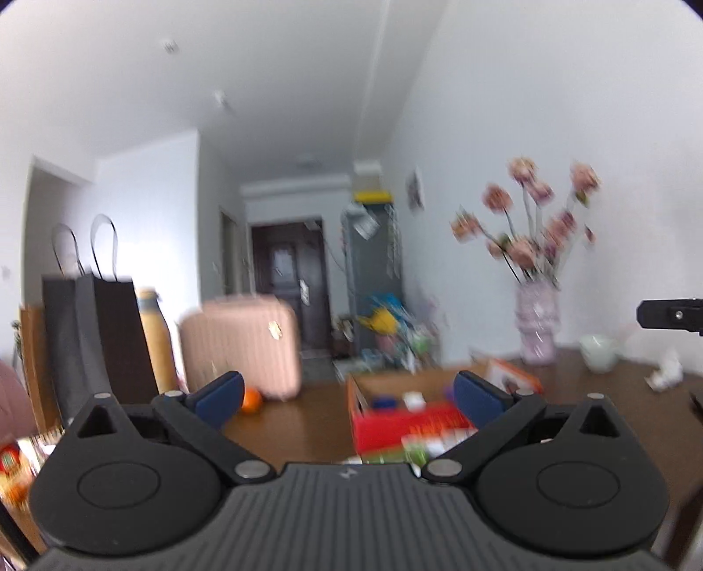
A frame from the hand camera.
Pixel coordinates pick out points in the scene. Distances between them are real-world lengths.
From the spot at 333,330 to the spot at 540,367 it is 4.36 m.
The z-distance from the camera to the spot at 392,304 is 2.94 m.
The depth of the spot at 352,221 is 3.39 m.
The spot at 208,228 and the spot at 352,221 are 1.53 m apart.
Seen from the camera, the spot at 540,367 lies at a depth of 0.76 m.
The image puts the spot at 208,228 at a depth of 3.19 m.
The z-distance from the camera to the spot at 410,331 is 2.49 m.
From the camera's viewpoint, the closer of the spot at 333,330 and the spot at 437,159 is the spot at 437,159.
